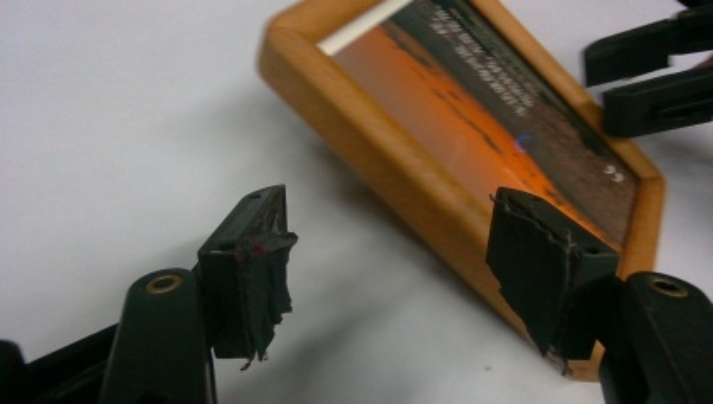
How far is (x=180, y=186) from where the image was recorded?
145mm

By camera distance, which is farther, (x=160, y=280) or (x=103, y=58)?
(x=103, y=58)

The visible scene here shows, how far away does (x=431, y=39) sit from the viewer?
0.490 ft

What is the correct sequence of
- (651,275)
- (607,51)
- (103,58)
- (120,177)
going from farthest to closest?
(607,51)
(103,58)
(120,177)
(651,275)

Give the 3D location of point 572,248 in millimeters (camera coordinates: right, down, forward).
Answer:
(41, 9, 69)

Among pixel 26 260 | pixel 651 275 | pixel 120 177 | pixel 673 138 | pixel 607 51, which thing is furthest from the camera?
pixel 673 138

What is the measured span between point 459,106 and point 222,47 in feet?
0.424

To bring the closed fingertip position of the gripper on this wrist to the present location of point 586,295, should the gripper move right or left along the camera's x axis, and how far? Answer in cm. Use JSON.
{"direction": "right", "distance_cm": 3.4}

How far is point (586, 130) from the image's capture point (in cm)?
17.3

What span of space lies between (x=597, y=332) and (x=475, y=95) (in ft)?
0.342

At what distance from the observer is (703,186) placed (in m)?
0.221

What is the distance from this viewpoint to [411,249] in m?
0.153

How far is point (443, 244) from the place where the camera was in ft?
0.407

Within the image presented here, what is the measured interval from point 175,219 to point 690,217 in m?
0.263

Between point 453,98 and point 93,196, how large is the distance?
0.464ft

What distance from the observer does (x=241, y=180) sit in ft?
0.500

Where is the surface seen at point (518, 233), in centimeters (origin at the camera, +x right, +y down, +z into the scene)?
(3.7, 0.7, 8.4)

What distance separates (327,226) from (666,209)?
0.631ft

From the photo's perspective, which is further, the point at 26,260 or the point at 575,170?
the point at 575,170

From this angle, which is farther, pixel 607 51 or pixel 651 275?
pixel 607 51

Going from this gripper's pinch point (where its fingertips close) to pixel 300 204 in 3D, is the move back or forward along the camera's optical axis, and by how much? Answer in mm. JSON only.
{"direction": "forward", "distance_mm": 39}

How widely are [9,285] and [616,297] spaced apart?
166mm

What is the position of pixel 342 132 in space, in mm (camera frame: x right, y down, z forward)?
(-5, -23, 122)

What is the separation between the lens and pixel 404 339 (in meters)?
0.133

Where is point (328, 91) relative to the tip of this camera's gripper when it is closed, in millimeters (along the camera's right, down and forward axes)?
(-19, -43, 4)

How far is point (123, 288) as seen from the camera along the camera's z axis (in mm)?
122

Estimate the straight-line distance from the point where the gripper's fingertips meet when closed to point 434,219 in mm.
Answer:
18
